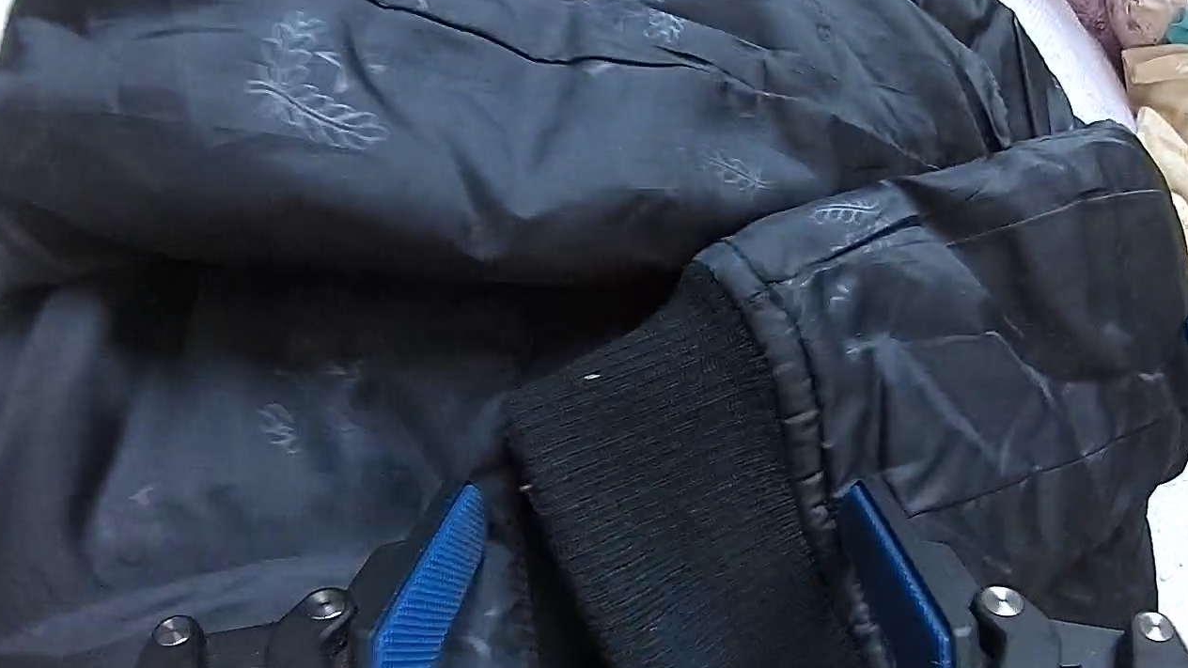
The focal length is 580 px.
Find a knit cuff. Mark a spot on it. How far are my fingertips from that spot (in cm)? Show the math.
Where the fingertips would meet: pixel (662, 487), depth: about 13.1 cm
Knit cuff: pixel (650, 451), depth: about 11.6 cm
Ahead = object depth - fingertip depth = 11.6 - 13.1 = -1.5 cm
Right of the fingertips: about -0.2 cm
Down from the fingertips: about -1.2 cm
Distance = sqrt(ahead^2 + right^2 + down^2) = sqrt((-1.5)^2 + (-0.2)^2 + (-1.2)^2) = 1.9 cm
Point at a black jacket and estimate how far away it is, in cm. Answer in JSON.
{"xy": [426, 129], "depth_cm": 10.0}
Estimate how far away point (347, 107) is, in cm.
9.0
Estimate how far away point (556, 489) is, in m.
0.111
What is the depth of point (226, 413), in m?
0.085
